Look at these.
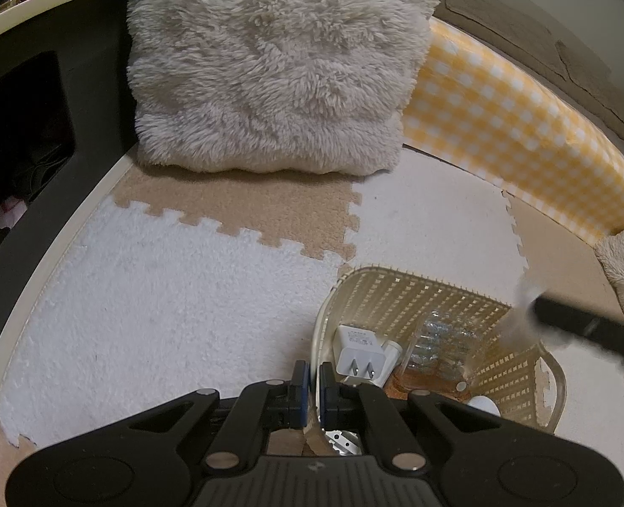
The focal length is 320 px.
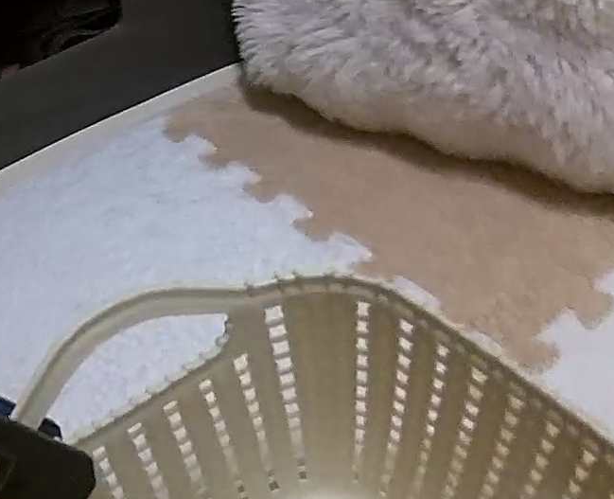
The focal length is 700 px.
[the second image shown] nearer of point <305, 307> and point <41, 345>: point <305, 307>
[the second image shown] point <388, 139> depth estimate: 0.431 metres
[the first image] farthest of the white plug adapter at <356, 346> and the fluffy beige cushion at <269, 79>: the fluffy beige cushion
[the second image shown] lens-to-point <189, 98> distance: 0.496 metres
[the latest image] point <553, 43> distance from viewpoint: 0.319 metres
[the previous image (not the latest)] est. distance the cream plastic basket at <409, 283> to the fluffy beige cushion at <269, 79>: 0.239 metres
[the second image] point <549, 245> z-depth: 0.348 metres
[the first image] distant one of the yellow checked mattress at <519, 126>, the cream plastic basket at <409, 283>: the yellow checked mattress
